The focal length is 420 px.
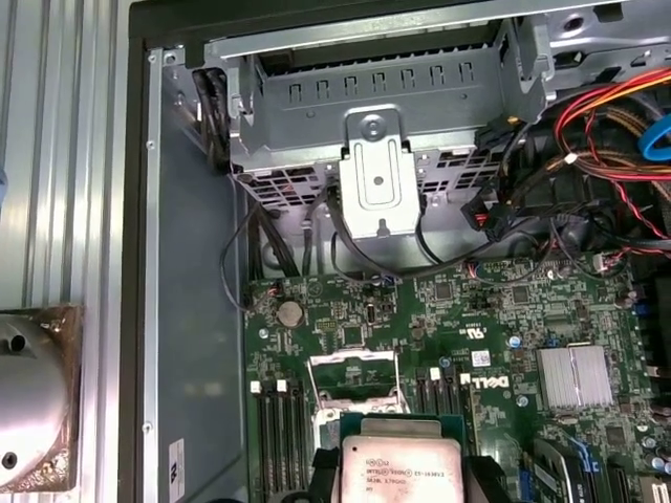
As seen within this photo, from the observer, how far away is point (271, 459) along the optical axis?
10.71 inches

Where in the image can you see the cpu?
[402,474]

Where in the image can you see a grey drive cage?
(376, 105)

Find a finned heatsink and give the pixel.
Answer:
(574, 376)

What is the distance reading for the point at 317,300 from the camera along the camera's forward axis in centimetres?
28.5
